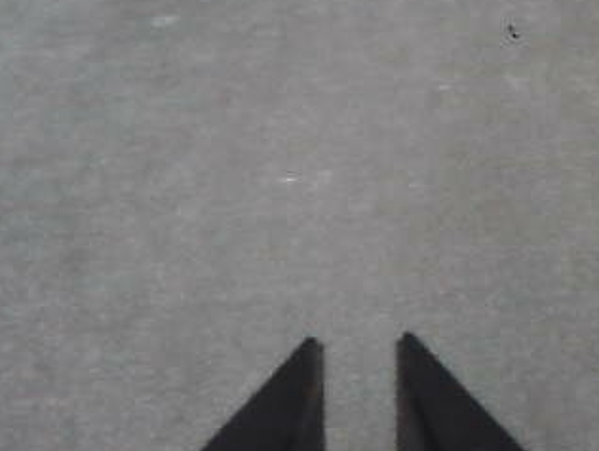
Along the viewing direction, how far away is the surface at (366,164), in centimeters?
37.4 cm
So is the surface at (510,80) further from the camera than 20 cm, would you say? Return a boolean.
True
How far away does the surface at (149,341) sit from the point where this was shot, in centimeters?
30.9 cm
